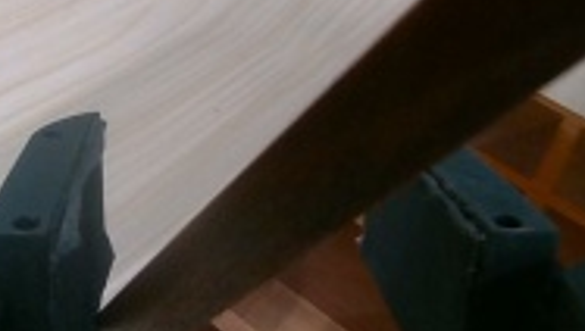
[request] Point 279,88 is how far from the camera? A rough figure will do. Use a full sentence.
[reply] Point 279,88 lies at roughly 0.35 metres from the camera.
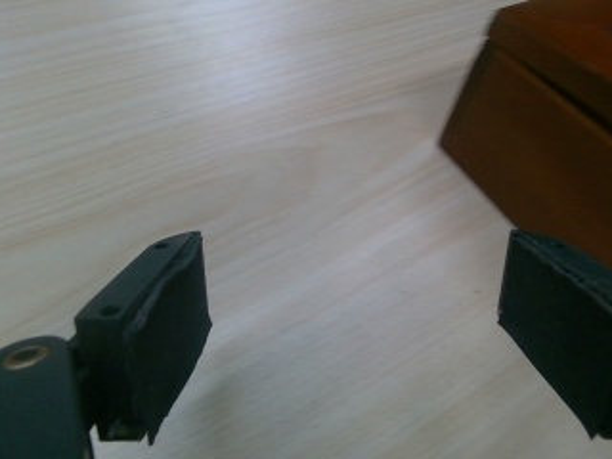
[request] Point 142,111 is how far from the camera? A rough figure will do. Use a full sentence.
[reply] Point 142,111 lies at roughly 0.18 metres from the camera.
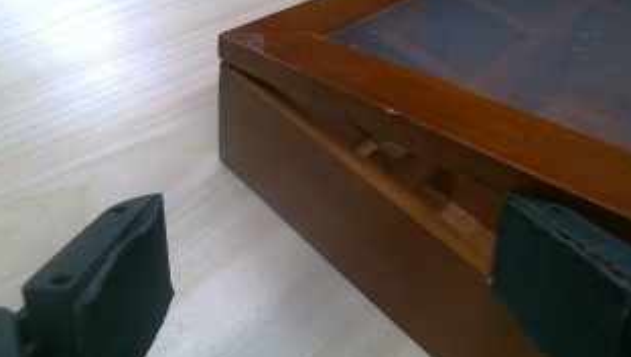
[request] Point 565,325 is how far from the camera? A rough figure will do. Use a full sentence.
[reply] Point 565,325 lies at roughly 0.07 metres from the camera.
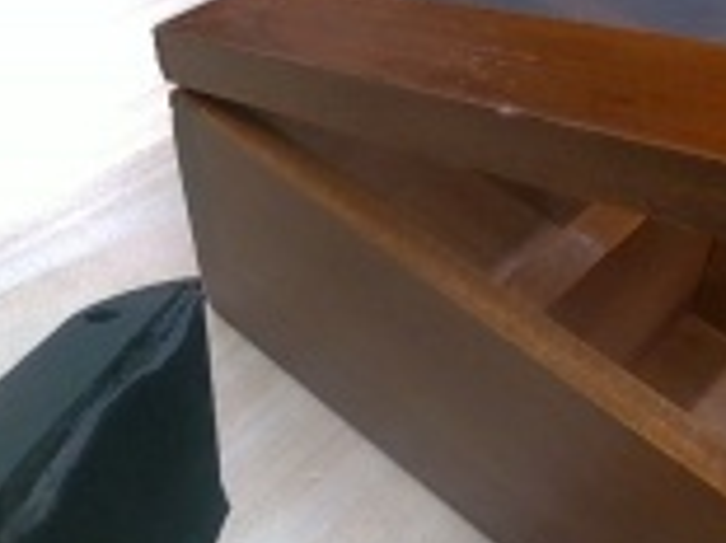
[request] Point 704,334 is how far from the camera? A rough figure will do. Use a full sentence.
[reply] Point 704,334 lies at roughly 0.19 metres from the camera.
